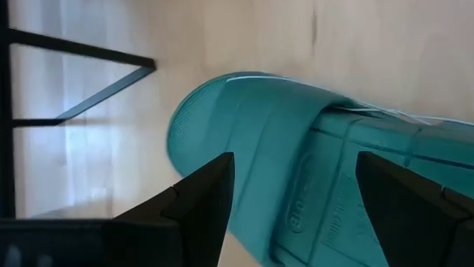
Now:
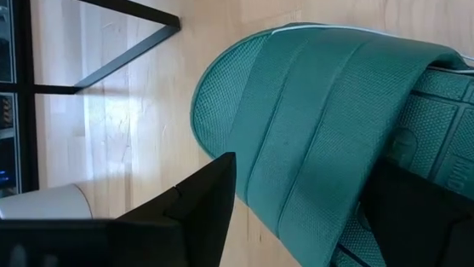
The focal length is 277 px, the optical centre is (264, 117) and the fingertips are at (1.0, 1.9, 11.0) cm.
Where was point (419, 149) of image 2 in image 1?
[320, 172]
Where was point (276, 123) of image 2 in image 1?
[230, 149]
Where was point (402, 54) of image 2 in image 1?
[308, 102]
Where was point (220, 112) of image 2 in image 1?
[190, 140]
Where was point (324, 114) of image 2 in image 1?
[260, 143]
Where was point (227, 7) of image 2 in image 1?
[195, 52]
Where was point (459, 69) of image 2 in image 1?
[353, 108]
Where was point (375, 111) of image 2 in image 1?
[290, 142]
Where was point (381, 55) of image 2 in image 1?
[295, 102]
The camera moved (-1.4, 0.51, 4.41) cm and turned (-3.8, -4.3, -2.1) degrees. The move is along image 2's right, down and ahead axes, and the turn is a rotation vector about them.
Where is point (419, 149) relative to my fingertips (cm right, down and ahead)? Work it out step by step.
Same point in image 1: (320, 172)
Lens distortion: small
Without the rotation = (320, 172) rotated by (3.8, 4.3, 2.1) degrees = (340, 156)
Shift in x = 340 − 419 = -79 px
Pixels from centre = 340 − 264 = 76 px
Depth = (focal length × move right − pixels from centre × move ahead) ÷ shift = (277 × (-1.4) − 76 × 4.41) ÷ (-79) = (-387.8 − 335.16) ÷ (-79) = -722.96 ÷ (-79) = 9.2 cm
Right of the camera = (x − centre x) × depth ÷ focal length = (419 − 264) × 9.2 ÷ 277 = 5.1 cm
Down from the camera = (y − centre y) × depth ÷ focal length = (149 − 117) × 9.2 ÷ 277 = 1.1 cm
From the fingertips = (right, down, depth) − fingertips = (5.1, 1.1, 9.2) − (1.0, 1.9, 11.0) = (4.1, -0.8, -1.8) cm
Between the fingers? maybe
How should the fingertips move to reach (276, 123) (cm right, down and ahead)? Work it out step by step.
Same point in image 1: (230, 149)
Lens distortion: small
Without the rotation = (230, 149) rotated by (3.8, 4.3, 2.1) degrees = (250, 129)
Shift in x = 250 − 276 = -26 px
Pixels from centre = 250 − 264 = -14 px
Depth = (focal length × move right − pixels from centre × move ahead) ÷ shift = (277 × (-1.4) − (-14) × 4.41) ÷ (-26) = (-387.8 − (-61.74)) ÷ (-26) = -326.06 ÷ (-26) = 12.5 cm
Right of the camera = (x − centre x) × depth ÷ focal length = (276 − 264) × 12.5 ÷ 277 = 0.5 cm
Down from the camera = (y − centre y) × depth ÷ focal length = (123 − 117) × 12.5 ÷ 277 = 0.3 cm
From the fingertips = (right, down, depth) − fingertips = (0.5, 0.3, 12.5) − (1.0, 1.9, 11.0) = (-0.5, -1.6, 1.5) cm
Between the fingers? no
